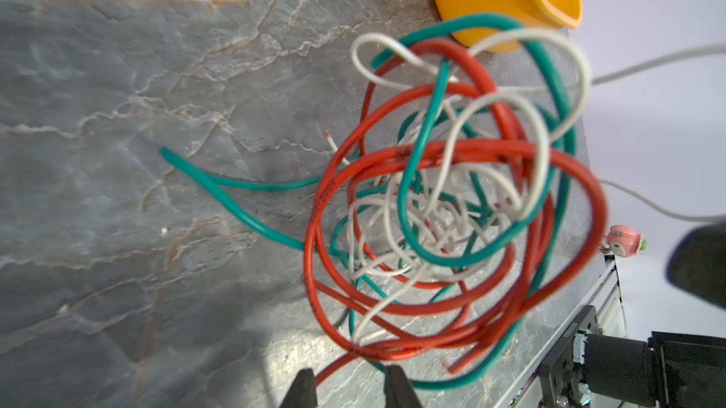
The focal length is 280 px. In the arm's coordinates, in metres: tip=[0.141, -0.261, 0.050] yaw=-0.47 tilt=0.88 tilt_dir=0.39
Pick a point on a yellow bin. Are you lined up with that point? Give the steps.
Yellow bin: at (543, 3)
Going straight down, the gripper lands at: (287, 359)
Error right in the image ≈ 0.144 m
Error up in the image ≈ 0.202 m
Image right, in the arm's axes = (cos(yaw), sin(yaw)) = (cos(-0.47), sin(-0.47)) = (0.892, -0.453)
Image up, in the arm's axes = (-sin(yaw), cos(yaw)) = (0.453, 0.892)
Move = error right × image right + error up × image up = 0.144 × (0.892, -0.453) + 0.202 × (0.453, 0.892) = (0.220, 0.115) m
Goal = tip + move = (0.141, -0.261) + (0.220, 0.115) = (0.361, -0.146) m
Distance to move = √(0.220² + 0.115²) = 0.248 m
Lined up (within 0.02 m)? 0.248 ≥ 0.02, so no
